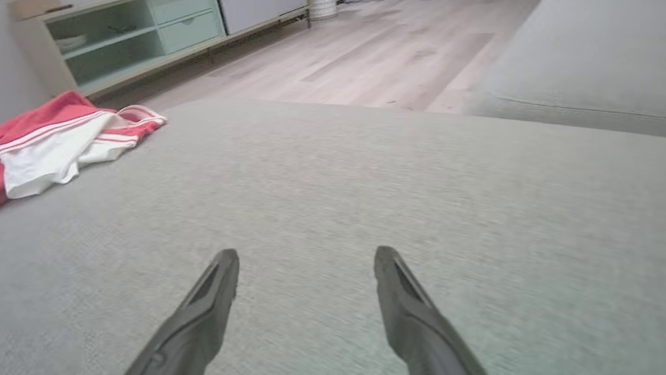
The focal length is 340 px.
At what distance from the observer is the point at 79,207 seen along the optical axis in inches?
11.20

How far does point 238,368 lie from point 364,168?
171 mm

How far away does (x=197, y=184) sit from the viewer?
11.04 inches

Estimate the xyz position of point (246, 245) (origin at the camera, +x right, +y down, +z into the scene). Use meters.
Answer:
(-0.055, 0.037, 0.208)

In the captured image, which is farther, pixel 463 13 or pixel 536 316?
pixel 463 13

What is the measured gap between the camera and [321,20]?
316.7 centimetres

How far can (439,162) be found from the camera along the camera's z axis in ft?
0.86

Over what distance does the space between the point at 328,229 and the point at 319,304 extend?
56 mm

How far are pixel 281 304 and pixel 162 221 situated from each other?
134 millimetres

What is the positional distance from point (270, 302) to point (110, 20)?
2.15 metres

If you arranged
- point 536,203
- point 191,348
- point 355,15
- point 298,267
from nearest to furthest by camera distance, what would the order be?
1. point 191,348
2. point 298,267
3. point 536,203
4. point 355,15

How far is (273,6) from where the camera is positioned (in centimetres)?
253.9

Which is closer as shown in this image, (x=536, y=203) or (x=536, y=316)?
(x=536, y=316)

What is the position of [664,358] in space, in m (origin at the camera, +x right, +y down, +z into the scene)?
(0.126, 0.064, 0.126)

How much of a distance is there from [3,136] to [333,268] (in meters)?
0.41

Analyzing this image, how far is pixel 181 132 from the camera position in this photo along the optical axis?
40.0 cm

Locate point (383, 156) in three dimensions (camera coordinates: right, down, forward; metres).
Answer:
(0.039, -0.024, 0.279)

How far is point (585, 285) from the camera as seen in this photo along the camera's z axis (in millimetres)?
156

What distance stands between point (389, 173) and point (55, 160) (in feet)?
1.16

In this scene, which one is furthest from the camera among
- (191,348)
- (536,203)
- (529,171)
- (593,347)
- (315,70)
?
(315,70)

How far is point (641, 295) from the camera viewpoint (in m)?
0.15

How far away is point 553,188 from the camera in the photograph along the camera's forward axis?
0.720 feet

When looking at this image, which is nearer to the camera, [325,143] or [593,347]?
[593,347]
